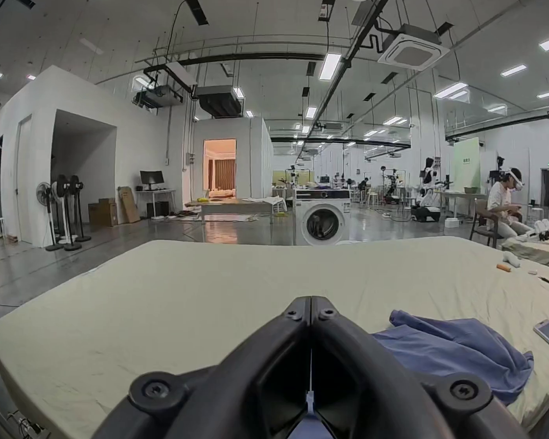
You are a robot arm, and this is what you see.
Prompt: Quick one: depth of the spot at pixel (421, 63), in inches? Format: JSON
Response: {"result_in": 112.0}

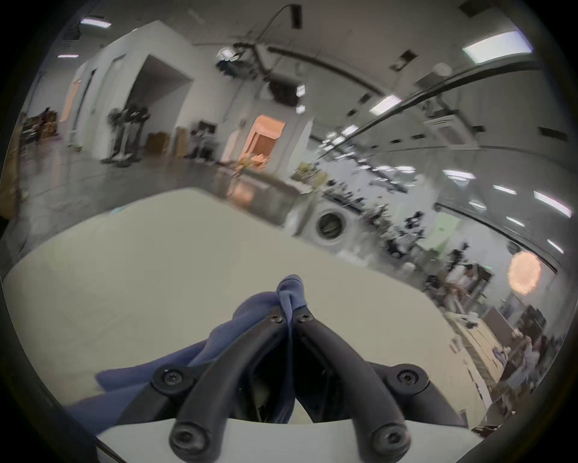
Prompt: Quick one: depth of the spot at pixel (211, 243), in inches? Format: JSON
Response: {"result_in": 23.2}

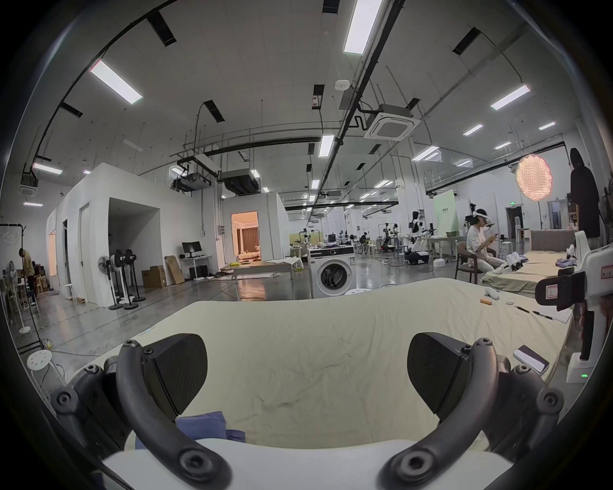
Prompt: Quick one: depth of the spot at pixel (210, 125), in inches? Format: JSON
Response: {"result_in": 191.7}

